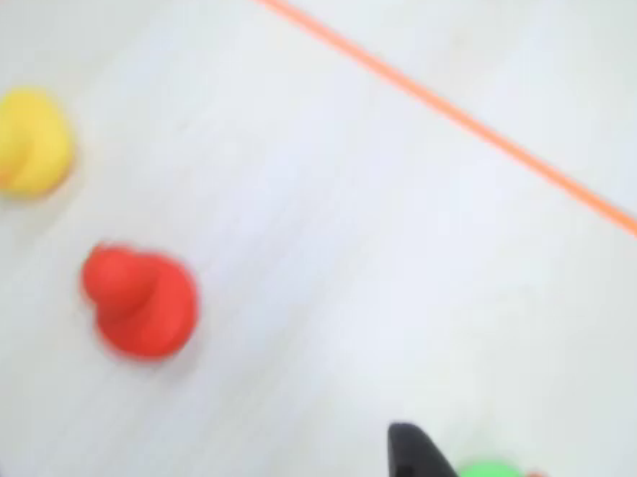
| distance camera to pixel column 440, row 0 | 358 millimeters. |
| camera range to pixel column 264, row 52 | 342 millimeters. |
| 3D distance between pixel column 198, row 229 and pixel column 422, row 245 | 133 millimeters. |
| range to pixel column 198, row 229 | 294 millimeters. |
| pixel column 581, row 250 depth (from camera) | 299 millimeters. |
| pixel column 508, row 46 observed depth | 347 millimeters. |
